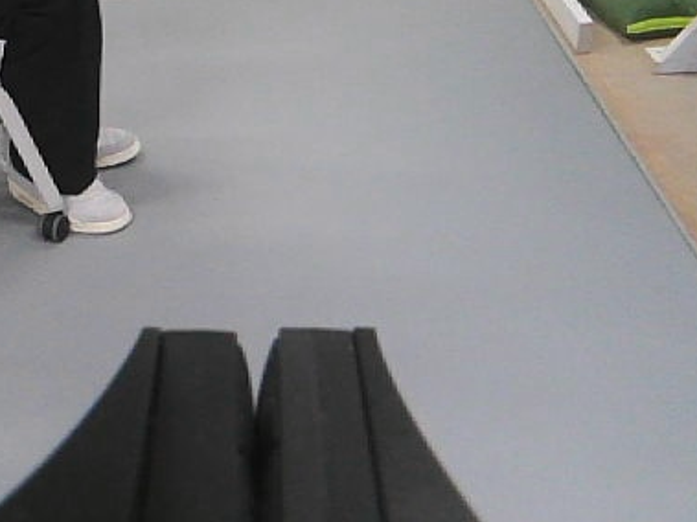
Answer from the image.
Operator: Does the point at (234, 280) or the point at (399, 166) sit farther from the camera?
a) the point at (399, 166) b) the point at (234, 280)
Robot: a
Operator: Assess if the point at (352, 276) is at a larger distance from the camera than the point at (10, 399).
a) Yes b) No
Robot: a
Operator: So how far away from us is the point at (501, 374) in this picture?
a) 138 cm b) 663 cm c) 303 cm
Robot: a
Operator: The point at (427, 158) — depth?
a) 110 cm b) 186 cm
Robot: b
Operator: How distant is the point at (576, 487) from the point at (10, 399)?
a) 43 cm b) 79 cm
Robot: b
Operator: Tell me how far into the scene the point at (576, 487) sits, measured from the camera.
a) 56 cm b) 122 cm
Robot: b
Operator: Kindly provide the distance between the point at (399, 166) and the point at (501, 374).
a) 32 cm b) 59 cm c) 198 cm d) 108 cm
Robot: b
